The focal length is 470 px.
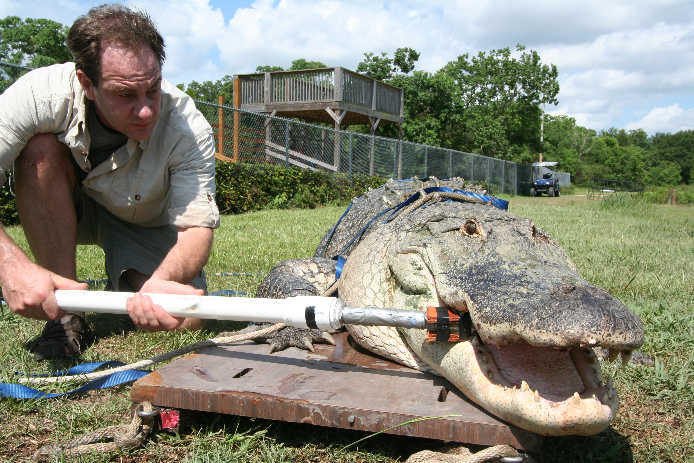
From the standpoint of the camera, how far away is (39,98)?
2.17 m

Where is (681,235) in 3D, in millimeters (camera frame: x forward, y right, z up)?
(7000, 4960, -55)

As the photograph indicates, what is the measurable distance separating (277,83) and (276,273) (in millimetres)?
13269

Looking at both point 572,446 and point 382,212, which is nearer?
point 572,446

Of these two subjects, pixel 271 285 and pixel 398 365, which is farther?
pixel 271 285

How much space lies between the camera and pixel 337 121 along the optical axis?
47.4ft

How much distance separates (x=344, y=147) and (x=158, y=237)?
10325mm

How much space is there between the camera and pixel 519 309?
1.19 metres

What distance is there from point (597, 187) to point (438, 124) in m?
8.74

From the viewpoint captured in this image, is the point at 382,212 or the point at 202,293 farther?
the point at 382,212

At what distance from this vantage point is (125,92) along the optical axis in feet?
6.66

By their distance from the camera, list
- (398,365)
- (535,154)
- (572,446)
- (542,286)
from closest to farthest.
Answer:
1. (542,286)
2. (572,446)
3. (398,365)
4. (535,154)

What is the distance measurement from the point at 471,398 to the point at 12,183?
2.53 metres

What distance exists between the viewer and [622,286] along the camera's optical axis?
3545 mm

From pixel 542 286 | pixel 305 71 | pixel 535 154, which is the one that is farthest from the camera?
pixel 535 154

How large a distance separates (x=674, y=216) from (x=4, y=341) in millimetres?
13307

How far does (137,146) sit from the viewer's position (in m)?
2.42

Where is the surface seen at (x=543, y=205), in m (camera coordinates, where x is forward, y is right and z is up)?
(16.09, 6.69, 0.90)

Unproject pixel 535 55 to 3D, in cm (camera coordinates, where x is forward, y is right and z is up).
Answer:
(3128, 1248, 1165)

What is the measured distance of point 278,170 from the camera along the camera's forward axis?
1032 centimetres

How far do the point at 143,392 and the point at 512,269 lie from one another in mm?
1231

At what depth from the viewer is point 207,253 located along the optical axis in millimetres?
2262

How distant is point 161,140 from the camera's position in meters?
2.45
